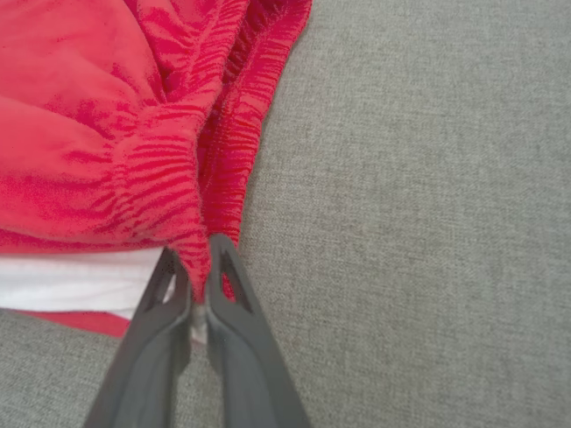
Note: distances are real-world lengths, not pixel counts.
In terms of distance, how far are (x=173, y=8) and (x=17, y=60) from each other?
0.232ft

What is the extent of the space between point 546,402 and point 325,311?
0.059 metres

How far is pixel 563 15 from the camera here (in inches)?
8.15

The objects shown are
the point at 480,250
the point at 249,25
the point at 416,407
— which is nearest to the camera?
the point at 416,407

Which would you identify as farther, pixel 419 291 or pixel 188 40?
pixel 188 40

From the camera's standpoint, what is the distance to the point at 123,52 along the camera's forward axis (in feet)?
0.517

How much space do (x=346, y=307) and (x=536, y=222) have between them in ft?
0.213

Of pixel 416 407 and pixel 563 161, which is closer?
pixel 416 407

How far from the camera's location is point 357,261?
0.462 ft

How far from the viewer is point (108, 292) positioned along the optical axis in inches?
4.85

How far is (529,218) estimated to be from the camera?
0.147m

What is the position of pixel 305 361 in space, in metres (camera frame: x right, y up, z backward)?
(0.005, -0.042, -0.126)

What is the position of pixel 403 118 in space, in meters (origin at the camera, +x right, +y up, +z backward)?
(0.043, 0.036, -0.171)

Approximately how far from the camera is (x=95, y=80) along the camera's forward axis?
14.3 centimetres

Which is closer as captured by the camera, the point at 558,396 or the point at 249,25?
the point at 558,396

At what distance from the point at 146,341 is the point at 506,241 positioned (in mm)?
116

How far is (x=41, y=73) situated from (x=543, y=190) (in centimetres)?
17.8

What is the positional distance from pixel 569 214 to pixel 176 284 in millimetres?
125

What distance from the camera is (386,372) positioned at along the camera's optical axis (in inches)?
4.92

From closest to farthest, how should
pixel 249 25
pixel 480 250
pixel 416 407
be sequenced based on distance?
pixel 416 407
pixel 480 250
pixel 249 25

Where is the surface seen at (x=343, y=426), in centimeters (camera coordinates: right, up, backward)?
(1.5, -5.6, -11.9)

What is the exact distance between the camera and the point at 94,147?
0.120m

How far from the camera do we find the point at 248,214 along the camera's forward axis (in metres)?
0.150
